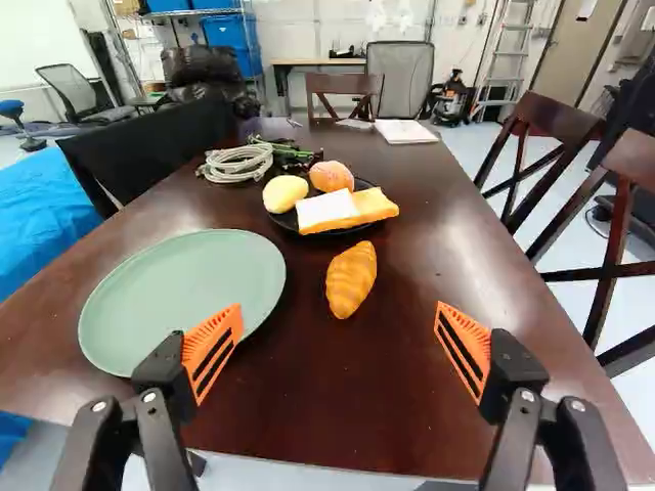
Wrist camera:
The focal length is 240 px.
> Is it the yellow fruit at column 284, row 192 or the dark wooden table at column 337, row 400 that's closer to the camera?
The dark wooden table
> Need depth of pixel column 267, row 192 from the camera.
46.7 centimetres
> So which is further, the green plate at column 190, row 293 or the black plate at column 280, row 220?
The black plate
